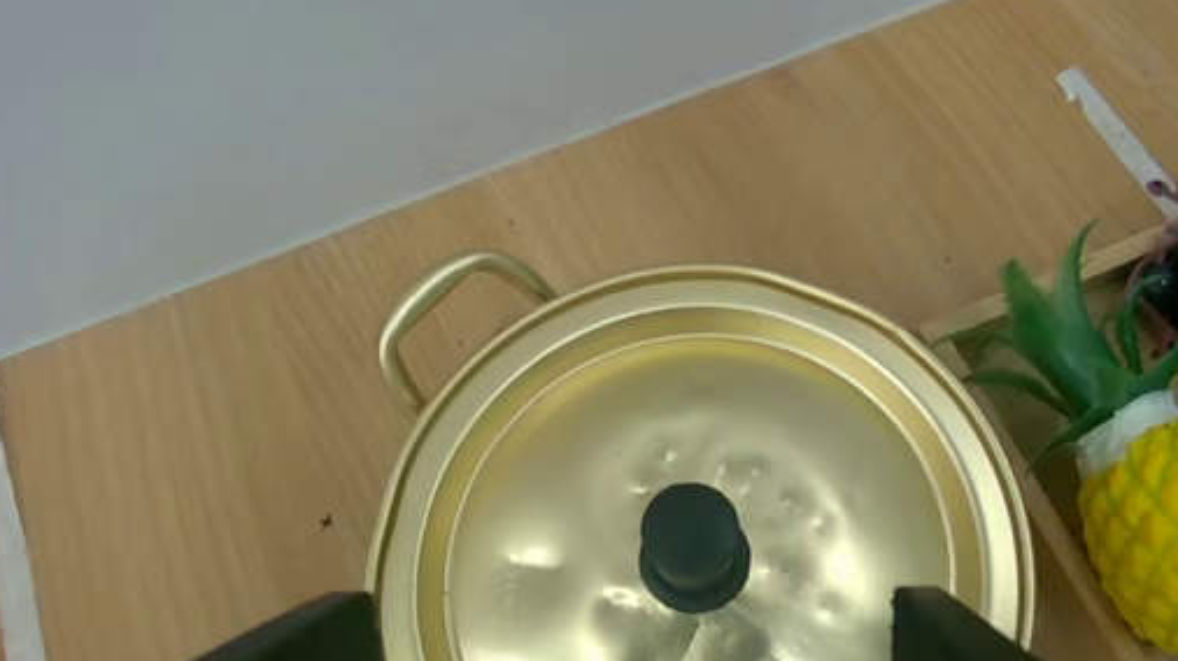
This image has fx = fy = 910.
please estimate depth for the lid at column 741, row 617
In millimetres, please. 224
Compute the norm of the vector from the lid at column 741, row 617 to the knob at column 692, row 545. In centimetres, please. 2.9
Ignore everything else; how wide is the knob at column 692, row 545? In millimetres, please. 25
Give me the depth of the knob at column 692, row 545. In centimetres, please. 20.8
